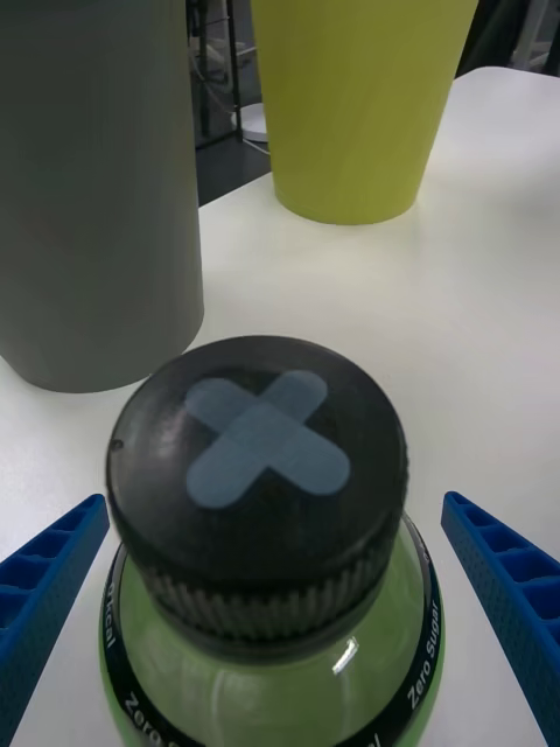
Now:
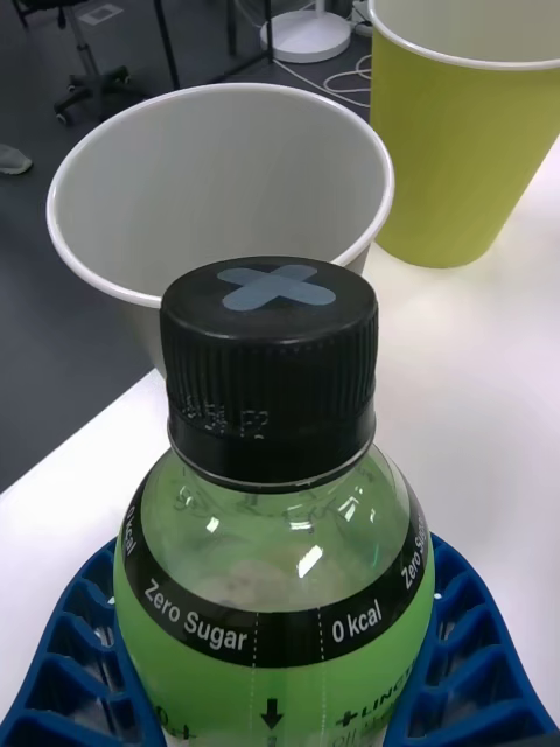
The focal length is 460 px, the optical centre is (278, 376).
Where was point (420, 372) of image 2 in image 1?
[317, 321]
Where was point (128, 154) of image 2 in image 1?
out of view
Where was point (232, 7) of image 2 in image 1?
[206, 97]
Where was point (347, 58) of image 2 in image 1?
hidden
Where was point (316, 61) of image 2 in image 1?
hidden
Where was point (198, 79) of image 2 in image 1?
hidden
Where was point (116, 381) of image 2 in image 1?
hidden
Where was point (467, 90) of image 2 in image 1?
out of view
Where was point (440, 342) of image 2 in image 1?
[345, 291]
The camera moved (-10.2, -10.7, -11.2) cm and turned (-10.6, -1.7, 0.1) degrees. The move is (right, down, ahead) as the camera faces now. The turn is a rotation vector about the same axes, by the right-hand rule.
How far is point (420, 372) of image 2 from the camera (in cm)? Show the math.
Same point in image 1: (317, 321)
Lens distortion: small
Without the rotation = (317, 321) rotated by (10.6, 1.7, -0.1) degrees = (333, 231)
Parallax in y = 231 - 372 = -141 px
Pixels from centre = 231 - 376 = -145 px
Depth = (focal length · move down - pixels from centre · move ahead) / parallax = (460 · (-10.7) - (-145) · (-11.2)) / (-141) = (-4922 - 1624) / (-141) = -6546 / (-141) = 46.4 cm
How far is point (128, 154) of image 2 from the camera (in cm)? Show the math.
Same point in image 1: out of view, so can't triangulate
Depth by eye ≈ 32.8 cm
